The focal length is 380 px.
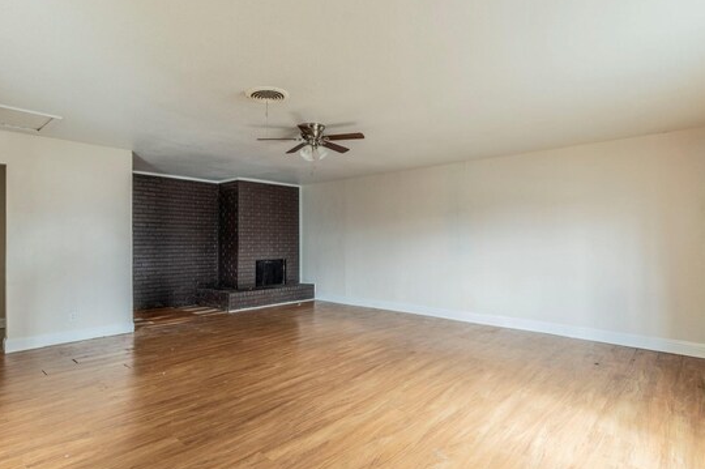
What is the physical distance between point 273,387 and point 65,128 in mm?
3605

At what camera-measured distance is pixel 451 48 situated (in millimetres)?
2488

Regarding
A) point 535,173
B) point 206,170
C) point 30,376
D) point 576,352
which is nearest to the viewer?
point 30,376

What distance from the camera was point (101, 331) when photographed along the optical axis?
16.3 feet

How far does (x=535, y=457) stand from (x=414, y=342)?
2582 mm

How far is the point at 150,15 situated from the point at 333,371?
3.17 meters

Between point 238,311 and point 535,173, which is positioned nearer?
point 535,173

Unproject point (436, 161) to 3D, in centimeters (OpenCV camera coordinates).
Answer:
(133, -115, 612)

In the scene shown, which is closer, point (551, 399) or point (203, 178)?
point (551, 399)

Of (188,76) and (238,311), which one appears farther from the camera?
(238,311)

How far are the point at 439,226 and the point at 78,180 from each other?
525cm

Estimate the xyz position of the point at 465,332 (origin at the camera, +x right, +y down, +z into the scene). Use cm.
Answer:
(158, 137, 540)

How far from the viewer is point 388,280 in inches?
281

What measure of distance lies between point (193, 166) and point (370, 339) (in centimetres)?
405

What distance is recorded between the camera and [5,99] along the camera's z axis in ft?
10.6

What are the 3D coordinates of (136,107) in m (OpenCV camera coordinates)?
(-1.99, -1.16, 3.50)

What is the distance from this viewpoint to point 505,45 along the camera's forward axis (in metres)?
2.45

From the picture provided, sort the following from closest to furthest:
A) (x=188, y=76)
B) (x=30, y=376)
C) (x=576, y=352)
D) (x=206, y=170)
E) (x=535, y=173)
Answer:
(x=188, y=76) → (x=30, y=376) → (x=576, y=352) → (x=535, y=173) → (x=206, y=170)

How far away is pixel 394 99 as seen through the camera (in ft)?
11.1

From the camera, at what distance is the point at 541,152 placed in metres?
5.46

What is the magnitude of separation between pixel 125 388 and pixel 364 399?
207 cm

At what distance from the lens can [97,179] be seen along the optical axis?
16.4 feet

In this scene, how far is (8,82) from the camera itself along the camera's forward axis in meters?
2.91
